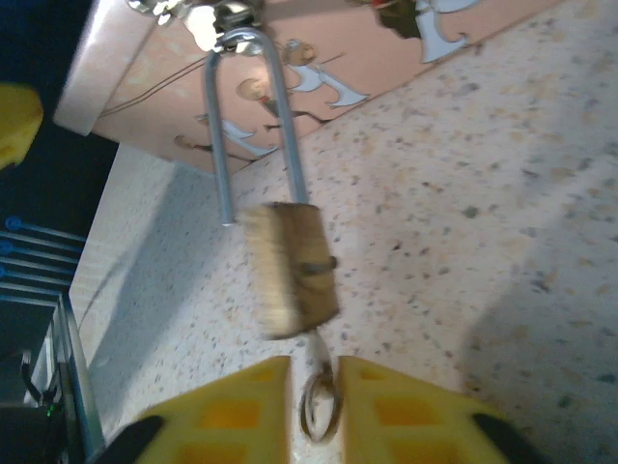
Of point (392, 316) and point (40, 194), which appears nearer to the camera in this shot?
point (392, 316)

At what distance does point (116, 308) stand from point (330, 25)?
0.301m

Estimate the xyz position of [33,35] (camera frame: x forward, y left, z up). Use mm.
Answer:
(521, 385, 279)

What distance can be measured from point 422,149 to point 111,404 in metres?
0.273

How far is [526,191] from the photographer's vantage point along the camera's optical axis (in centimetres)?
8.5

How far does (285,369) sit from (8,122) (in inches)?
7.23

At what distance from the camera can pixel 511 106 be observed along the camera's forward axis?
0.307ft

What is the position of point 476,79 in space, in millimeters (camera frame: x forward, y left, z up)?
(104, -46, 43)

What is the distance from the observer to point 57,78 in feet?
1.788

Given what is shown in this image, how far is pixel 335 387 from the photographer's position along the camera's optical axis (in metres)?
0.084

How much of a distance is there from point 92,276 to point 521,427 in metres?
0.471

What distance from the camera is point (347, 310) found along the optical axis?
0.118 m

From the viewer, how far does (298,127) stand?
0.512 feet

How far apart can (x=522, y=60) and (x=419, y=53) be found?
0.030 m

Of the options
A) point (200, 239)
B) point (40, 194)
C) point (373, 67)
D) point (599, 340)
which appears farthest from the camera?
point (40, 194)

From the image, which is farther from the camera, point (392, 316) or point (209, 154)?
point (209, 154)

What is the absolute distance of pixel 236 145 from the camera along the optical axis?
0.178 m

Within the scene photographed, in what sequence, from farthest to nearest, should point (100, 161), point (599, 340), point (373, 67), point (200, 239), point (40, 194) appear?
point (100, 161) > point (40, 194) > point (200, 239) > point (373, 67) > point (599, 340)

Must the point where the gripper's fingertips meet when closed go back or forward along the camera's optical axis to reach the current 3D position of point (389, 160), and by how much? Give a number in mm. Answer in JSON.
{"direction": "forward", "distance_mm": 28}

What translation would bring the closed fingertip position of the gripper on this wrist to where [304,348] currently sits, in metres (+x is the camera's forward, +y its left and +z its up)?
(0.035, 0.003, -0.003)

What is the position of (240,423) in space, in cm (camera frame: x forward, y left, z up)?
(7.2, 1.3, -3.6)

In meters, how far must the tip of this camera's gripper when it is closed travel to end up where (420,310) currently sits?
0.032

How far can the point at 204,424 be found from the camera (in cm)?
6.9

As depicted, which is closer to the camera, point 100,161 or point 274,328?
point 274,328

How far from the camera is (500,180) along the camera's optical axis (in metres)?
0.091

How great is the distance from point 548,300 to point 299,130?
0.114m

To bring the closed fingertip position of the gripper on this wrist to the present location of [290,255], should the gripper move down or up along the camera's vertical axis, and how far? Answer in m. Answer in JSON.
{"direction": "up", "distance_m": 0.031}
